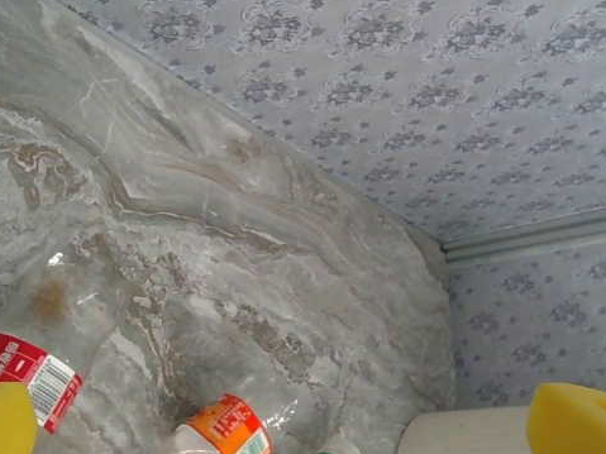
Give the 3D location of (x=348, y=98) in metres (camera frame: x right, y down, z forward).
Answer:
(0.047, -0.134, 0.517)

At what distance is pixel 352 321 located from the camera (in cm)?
60.1

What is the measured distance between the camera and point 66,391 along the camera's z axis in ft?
0.851

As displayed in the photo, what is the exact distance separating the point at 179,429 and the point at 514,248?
0.687 meters

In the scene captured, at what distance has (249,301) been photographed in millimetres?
470

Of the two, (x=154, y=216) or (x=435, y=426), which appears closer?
(x=154, y=216)

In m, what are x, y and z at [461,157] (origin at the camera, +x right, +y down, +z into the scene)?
(0.196, -0.087, 0.630)

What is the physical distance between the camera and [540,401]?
0.302ft

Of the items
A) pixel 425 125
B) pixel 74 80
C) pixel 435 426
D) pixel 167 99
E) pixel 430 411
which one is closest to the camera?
pixel 74 80

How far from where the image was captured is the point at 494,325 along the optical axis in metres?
0.855

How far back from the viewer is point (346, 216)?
641mm

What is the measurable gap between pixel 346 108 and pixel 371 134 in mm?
62

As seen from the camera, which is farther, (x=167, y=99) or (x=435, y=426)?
(x=435, y=426)

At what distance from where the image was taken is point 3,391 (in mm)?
82

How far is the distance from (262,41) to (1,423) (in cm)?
41.1

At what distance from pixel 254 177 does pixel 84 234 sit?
206mm

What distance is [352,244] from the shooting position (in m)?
0.640

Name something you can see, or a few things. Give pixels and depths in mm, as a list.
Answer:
- bottles (243, 436): 352 mm
